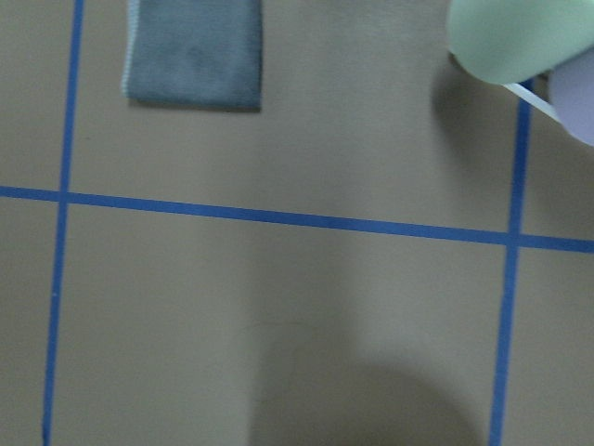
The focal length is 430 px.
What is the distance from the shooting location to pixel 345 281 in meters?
0.37

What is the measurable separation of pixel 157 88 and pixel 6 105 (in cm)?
15.9

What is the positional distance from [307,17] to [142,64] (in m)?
0.15

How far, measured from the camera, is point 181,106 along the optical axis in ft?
1.27

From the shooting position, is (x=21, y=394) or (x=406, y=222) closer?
(x=406, y=222)

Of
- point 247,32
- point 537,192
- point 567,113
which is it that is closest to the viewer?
point 567,113

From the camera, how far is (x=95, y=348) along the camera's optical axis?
40.4 cm

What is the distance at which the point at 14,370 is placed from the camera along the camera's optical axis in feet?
1.37

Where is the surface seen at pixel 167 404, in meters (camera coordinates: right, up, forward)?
(-0.120, -0.168, 0.393)

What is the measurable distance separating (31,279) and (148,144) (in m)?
0.18

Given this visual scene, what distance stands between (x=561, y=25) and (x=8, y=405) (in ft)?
1.79

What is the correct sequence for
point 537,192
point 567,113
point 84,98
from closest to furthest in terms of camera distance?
1. point 567,113
2. point 537,192
3. point 84,98

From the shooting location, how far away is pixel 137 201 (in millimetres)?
397

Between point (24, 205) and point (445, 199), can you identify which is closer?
point (445, 199)

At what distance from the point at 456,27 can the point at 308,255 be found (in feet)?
0.67

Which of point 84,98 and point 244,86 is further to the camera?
point 84,98

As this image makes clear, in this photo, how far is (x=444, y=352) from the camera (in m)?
0.35

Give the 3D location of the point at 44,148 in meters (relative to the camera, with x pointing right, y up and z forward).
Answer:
(-0.243, 0.070, 0.410)

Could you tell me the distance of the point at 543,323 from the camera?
0.34 m

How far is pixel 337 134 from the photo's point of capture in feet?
1.20

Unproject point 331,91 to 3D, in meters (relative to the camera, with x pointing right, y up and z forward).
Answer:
(0.029, 0.111, 0.367)

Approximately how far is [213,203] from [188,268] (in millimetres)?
63

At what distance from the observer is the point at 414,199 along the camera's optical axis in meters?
0.36
